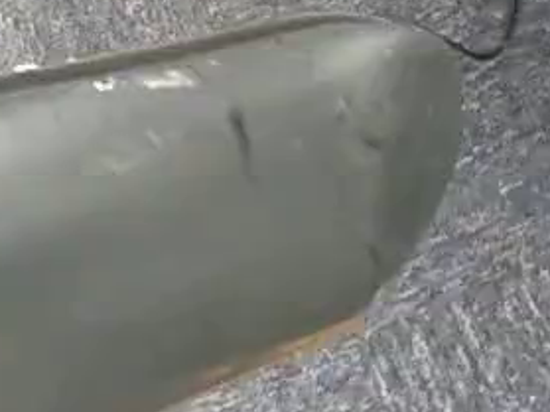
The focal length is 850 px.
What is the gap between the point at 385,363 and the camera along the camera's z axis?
628 millimetres

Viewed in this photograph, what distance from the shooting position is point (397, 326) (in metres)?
0.633

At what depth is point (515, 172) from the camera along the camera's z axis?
645mm

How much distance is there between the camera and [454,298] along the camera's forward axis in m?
0.631

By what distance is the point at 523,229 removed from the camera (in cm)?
63.3

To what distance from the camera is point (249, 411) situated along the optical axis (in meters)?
0.638

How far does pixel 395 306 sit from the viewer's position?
0.638 metres
